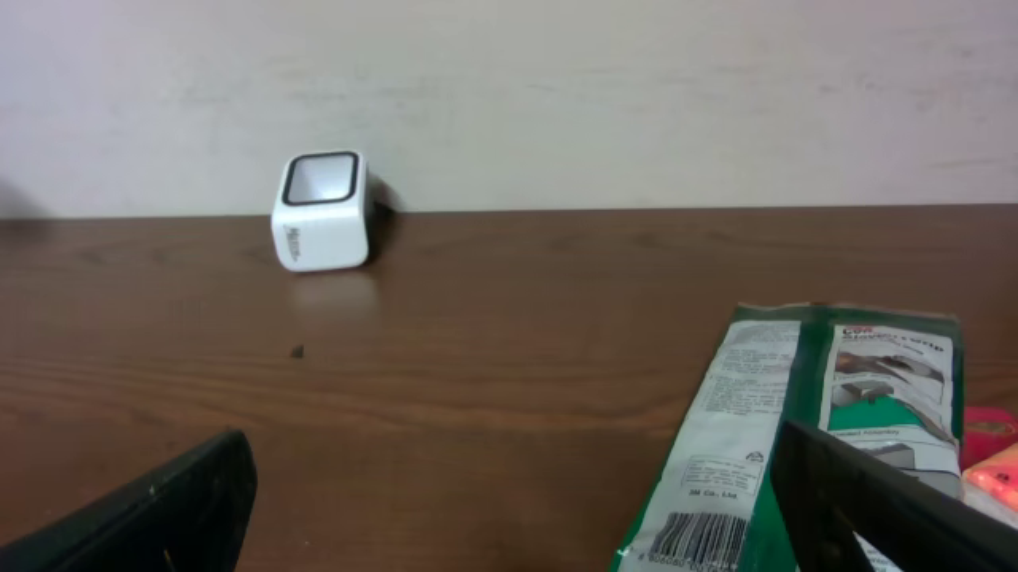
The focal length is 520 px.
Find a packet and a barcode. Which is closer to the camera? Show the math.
Packet: at (843, 367), depth ≈ 29.2 cm
Barcode: at (697, 541), depth ≈ 21.9 cm
Comparison: 21.9 < 29.2
Answer: barcode
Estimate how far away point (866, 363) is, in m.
0.289
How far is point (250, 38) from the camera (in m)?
0.548
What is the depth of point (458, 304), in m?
0.447
